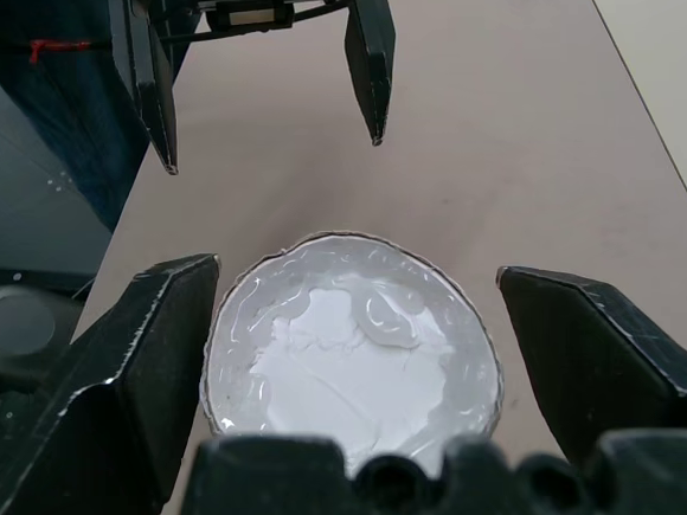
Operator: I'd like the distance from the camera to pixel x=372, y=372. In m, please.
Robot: About 0.113 metres
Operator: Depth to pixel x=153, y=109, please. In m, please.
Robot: About 0.145 metres
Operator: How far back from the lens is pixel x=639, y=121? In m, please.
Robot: About 0.337 metres
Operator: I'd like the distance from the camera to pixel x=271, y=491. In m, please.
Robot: About 0.049 metres
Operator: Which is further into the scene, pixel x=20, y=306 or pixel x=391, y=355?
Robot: Pixel x=20, y=306
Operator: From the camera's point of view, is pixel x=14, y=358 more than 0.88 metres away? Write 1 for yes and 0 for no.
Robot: 0
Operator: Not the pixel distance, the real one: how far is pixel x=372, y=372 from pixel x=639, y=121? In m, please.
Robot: About 0.327 metres
